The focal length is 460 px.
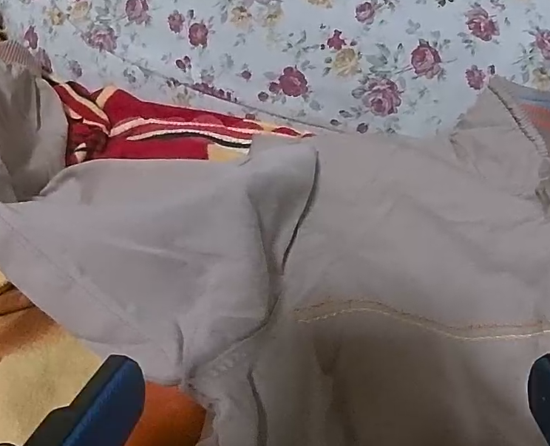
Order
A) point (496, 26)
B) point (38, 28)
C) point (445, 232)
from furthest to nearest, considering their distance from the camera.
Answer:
point (38, 28) → point (496, 26) → point (445, 232)

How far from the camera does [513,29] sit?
0.314 metres

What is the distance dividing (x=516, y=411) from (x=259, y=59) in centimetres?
31.7

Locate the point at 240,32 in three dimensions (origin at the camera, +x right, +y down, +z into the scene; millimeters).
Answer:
(-32, -159, 358)

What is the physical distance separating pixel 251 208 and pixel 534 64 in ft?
0.932

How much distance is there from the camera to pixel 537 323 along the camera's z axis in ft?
0.649

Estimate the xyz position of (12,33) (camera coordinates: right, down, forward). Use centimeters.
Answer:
(-28.7, -19.8, 39.7)

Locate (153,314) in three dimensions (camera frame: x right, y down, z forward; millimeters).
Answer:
(-46, 34, 163)

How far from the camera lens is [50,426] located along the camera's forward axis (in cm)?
7.7

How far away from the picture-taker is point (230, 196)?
187 millimetres

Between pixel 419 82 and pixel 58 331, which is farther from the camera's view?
pixel 419 82

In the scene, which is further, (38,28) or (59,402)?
(38,28)

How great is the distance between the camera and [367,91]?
34.9 cm

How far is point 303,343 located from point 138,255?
76 millimetres

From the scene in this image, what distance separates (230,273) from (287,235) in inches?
2.63

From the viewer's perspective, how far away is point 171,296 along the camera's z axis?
168 millimetres

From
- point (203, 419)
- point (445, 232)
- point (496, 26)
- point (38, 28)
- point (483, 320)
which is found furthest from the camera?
point (38, 28)

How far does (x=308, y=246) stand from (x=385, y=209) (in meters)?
0.060

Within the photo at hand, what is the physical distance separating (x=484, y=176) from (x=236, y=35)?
0.750 ft

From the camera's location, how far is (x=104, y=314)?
157 mm

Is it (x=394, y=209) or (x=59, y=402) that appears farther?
(x=394, y=209)

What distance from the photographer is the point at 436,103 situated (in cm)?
34.4

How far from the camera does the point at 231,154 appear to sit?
348 millimetres
